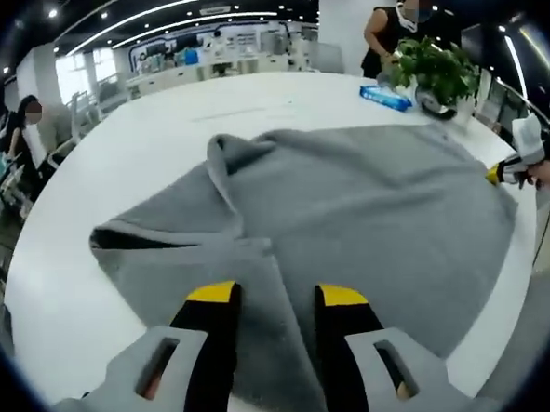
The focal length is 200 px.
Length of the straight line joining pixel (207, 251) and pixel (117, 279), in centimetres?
approximately 9.1 cm
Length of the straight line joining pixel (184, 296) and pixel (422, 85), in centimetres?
approximately 75.1 cm
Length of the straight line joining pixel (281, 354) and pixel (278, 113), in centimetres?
approximately 39.4 cm
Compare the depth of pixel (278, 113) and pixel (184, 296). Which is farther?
pixel (278, 113)
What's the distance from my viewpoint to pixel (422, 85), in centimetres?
approximately 40.1 cm
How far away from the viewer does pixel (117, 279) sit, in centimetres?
approximately 12.1 cm
